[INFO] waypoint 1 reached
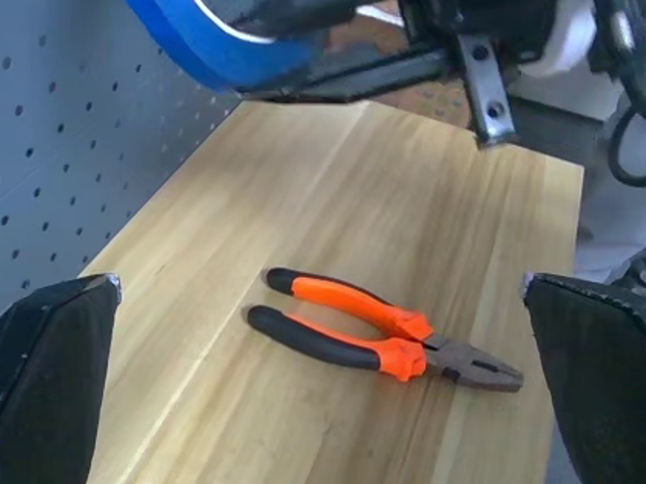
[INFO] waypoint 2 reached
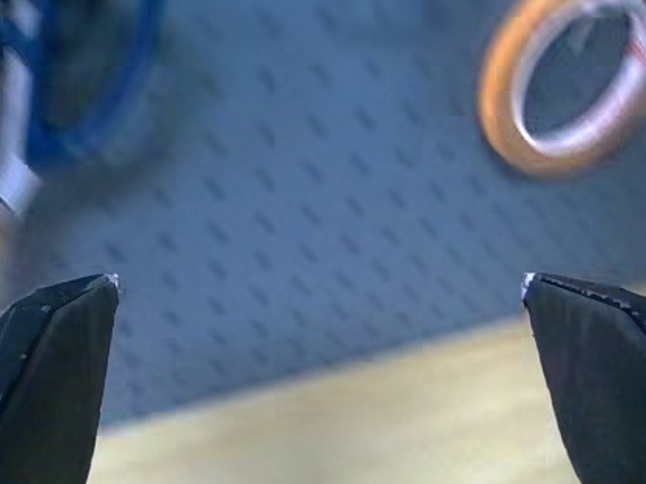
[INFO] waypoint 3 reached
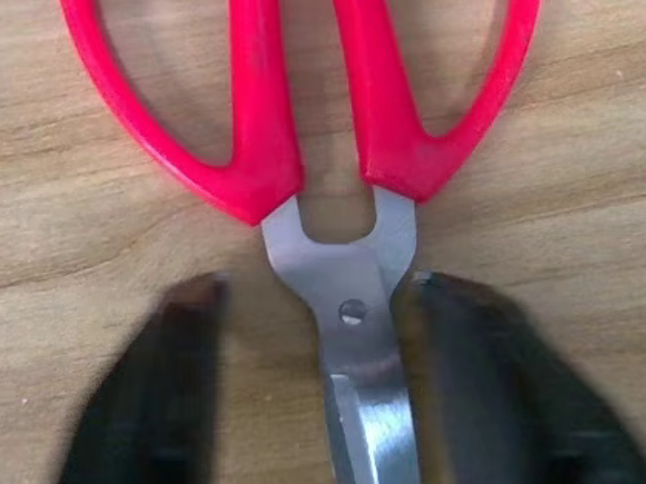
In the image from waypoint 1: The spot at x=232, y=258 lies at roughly 38.6 cm from the camera.
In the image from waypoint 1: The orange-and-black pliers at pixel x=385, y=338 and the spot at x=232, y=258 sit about 10.8 cm from each other.
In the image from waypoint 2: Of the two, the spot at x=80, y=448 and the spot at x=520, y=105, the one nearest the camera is the spot at x=80, y=448.
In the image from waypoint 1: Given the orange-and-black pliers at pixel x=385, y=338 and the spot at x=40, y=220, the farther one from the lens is the orange-and-black pliers at pixel x=385, y=338.
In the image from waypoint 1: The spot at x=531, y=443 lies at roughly 32.1 cm from the camera.
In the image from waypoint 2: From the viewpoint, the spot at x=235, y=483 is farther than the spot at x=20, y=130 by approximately 13.4 cm.
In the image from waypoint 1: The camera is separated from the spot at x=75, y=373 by 8.1 cm.
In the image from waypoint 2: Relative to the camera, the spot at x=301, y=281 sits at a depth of 32.4 cm.
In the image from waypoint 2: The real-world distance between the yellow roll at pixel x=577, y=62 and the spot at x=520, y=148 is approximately 4.8 cm.
